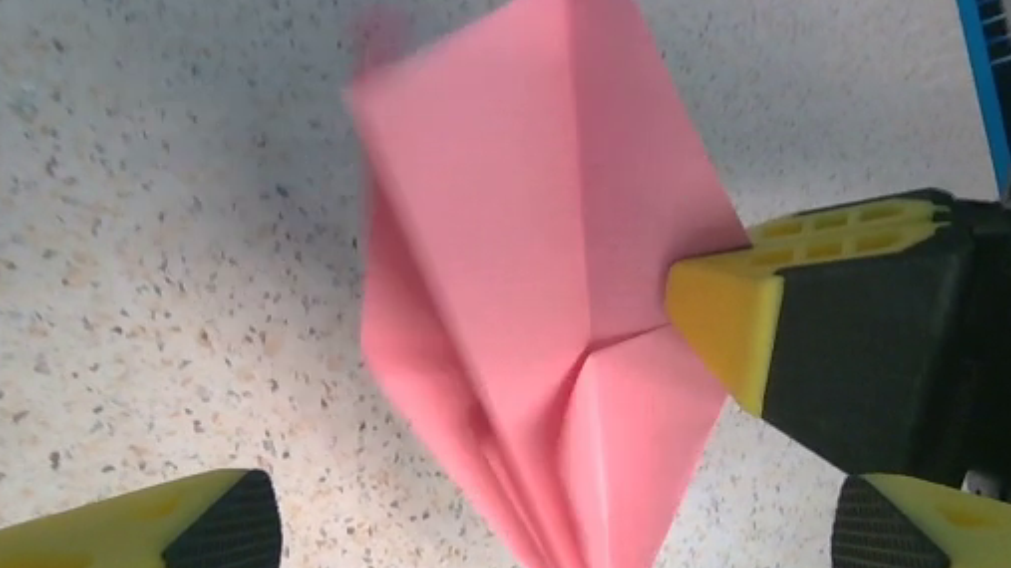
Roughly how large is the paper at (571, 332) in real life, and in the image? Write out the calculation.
True size ≈ 14.4 cm
Endpoints: (438, 44), (665, 535)
Size in pixels = √((665 - 438)² + (535 - 44)²) = 541 px
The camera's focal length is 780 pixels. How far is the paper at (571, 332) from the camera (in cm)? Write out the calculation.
Distance from the camera = focal length · true size / size in pixels = 780 · 14.4 / 541 = 20.8 cm
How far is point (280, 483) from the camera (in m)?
0.232
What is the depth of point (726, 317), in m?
0.179
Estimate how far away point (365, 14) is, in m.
0.280
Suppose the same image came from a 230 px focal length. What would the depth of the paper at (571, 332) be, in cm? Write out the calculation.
Distance from the camera = focal length · true size / size in pixels = 230 · 14.4 / 541 = 6.1 cm
